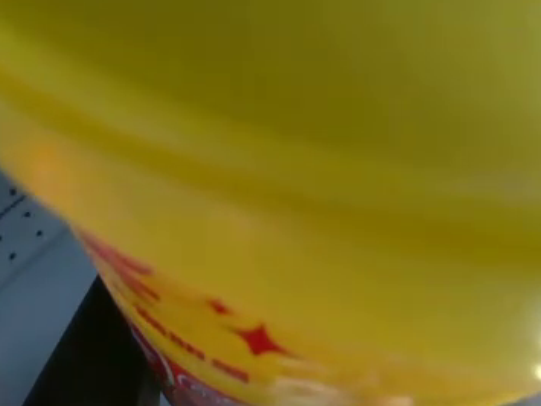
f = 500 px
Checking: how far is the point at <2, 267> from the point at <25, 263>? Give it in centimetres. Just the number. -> 1.9
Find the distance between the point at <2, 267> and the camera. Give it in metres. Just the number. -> 0.335
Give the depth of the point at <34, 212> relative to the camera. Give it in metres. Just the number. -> 0.337
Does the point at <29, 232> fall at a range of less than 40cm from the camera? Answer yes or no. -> Yes
